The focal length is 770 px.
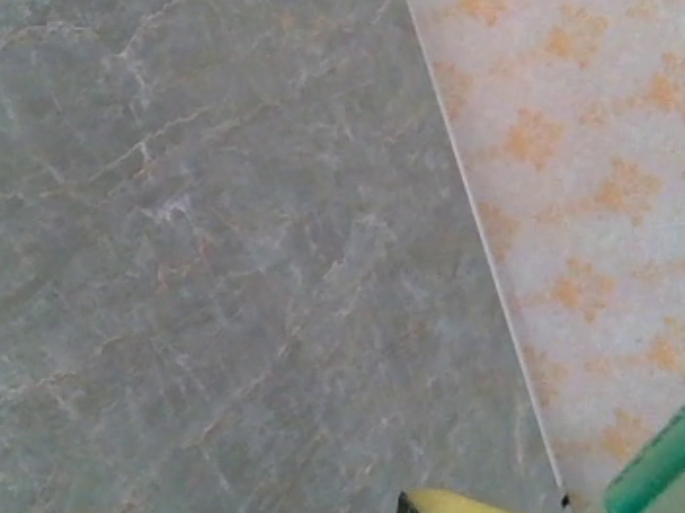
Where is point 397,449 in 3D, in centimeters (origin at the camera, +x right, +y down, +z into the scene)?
(3.0, 11.2, 45.2)

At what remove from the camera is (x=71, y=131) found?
0.302 m

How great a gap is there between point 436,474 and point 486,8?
441 mm

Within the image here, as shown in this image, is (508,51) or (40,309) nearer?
(40,309)

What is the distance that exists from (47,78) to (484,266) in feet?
1.385

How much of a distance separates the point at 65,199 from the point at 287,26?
231 mm

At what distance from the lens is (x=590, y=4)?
26.83 inches

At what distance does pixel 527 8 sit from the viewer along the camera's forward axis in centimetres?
70.7

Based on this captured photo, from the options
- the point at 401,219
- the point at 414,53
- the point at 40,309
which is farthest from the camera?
the point at 414,53

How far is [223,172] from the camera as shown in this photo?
15.00 inches

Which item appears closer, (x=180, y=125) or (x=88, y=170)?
(x=88, y=170)

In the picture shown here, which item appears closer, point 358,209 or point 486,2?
point 358,209

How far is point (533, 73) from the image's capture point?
2.337 feet

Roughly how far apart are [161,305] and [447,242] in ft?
1.025

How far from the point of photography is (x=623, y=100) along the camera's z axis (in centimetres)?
67.9

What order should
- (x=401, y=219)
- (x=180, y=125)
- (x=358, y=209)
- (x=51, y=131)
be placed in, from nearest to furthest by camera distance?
1. (x=51, y=131)
2. (x=180, y=125)
3. (x=358, y=209)
4. (x=401, y=219)

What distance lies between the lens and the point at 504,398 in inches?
23.69

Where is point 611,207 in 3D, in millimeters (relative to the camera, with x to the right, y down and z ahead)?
(229, -42, 694)

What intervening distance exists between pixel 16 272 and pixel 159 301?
0.230 feet

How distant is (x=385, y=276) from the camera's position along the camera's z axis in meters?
0.496

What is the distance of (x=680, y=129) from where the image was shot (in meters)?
0.661

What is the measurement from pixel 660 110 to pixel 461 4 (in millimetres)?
201

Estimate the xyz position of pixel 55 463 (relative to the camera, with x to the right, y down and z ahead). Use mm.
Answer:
(-100, 72, 258)
